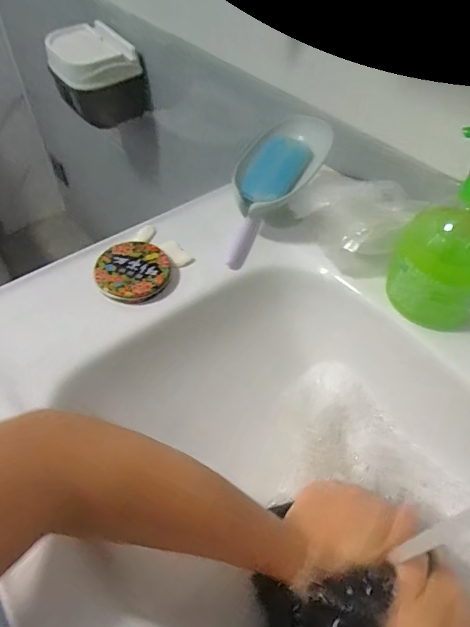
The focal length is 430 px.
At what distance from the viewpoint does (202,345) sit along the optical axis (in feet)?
1.429

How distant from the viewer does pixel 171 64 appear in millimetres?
827

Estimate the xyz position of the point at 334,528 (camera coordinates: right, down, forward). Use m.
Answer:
(0.081, 0.175, 0.352)

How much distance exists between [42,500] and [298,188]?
0.346 meters

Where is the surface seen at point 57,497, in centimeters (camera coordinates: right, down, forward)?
(-9.2, 9.6, 22.4)

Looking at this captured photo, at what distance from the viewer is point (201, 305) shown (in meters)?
0.428

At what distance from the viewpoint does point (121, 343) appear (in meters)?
0.385

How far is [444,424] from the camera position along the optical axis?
0.432 m

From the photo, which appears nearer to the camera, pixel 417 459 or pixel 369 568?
pixel 369 568

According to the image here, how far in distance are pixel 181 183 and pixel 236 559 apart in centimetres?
81.5

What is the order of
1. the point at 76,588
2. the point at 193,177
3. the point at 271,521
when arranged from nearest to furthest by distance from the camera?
1. the point at 76,588
2. the point at 271,521
3. the point at 193,177

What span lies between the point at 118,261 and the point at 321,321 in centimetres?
22.1

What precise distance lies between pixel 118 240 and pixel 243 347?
0.559ft

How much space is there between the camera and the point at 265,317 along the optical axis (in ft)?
1.506

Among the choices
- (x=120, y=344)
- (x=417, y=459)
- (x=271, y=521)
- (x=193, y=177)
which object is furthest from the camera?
(x=193, y=177)

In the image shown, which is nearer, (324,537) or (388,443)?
(324,537)

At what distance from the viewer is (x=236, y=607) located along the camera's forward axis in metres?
0.366

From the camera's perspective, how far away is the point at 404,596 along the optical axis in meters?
0.312

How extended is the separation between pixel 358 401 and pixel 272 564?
7.78 inches

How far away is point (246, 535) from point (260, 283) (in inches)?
9.27

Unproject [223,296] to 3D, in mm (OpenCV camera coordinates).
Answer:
(-12, -18, 436)

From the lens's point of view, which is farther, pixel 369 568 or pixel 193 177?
pixel 193 177

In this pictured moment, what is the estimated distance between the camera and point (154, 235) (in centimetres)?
46.3
